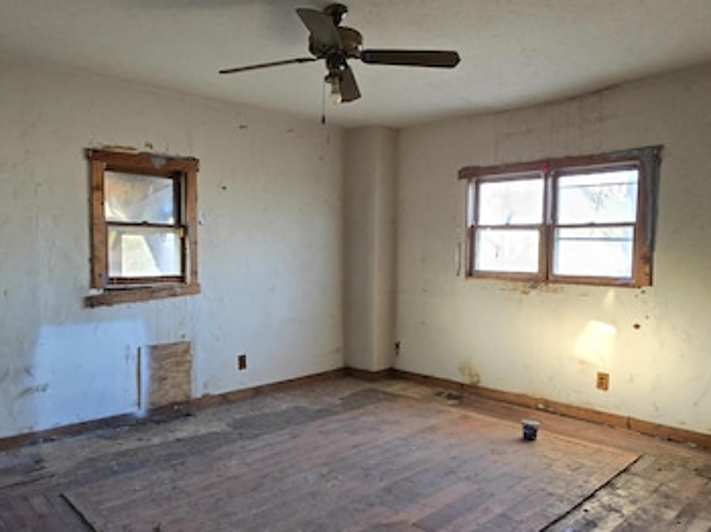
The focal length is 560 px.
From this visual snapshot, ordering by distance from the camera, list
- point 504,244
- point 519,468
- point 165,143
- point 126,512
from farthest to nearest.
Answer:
point 504,244 > point 165,143 > point 519,468 > point 126,512

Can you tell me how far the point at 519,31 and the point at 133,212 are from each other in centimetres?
287

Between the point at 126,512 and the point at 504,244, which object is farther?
the point at 504,244

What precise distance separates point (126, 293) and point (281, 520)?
2.19m

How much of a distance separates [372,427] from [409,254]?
2.04 meters

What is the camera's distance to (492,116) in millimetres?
4993

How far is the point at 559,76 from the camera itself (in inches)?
159

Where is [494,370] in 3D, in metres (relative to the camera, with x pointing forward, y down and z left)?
(4.99, 0.94, -1.21)

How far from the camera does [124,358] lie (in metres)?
4.02

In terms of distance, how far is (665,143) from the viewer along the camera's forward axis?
4.08m

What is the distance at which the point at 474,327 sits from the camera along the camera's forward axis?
5137 mm

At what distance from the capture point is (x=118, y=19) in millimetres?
2942

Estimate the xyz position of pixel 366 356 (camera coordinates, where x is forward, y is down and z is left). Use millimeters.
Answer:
(5657, 930, -91)

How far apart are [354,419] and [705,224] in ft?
9.15

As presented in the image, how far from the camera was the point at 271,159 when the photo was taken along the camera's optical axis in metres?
5.01

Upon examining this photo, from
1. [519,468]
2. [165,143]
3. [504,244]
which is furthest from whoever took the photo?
[504,244]

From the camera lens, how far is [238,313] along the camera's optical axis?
4.81 metres

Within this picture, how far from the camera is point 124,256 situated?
13.4 feet

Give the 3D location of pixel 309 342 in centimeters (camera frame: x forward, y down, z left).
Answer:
(546, 76, 47)

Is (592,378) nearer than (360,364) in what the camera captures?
Yes

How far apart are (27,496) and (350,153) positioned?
410 centimetres

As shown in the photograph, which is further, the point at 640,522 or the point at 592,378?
the point at 592,378

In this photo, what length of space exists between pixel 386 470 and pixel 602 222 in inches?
99.5
